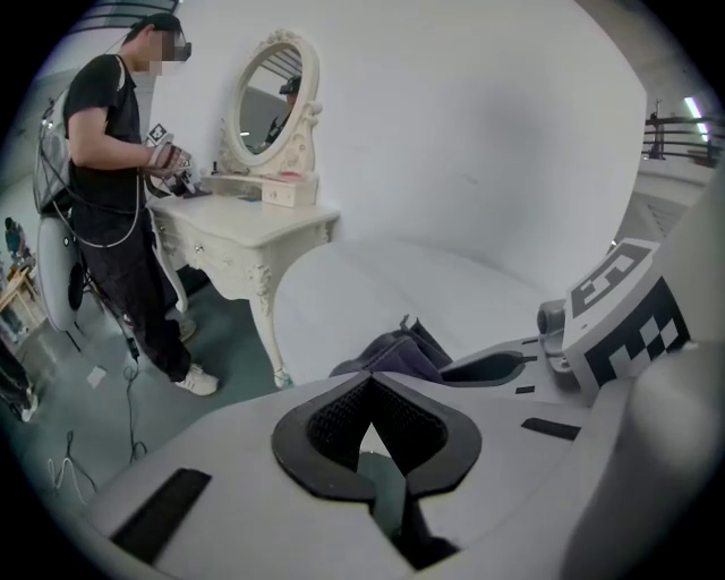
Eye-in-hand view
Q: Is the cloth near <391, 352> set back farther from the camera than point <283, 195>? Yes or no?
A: no
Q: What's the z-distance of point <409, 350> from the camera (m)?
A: roughly 0.149 m
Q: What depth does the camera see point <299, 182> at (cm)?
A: roughly 54.8 cm
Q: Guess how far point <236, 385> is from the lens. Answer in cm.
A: roughly 74.3 cm
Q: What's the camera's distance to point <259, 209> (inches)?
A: roughly 20.2 in
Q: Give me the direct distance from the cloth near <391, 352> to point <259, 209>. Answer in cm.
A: roughly 63.6 cm
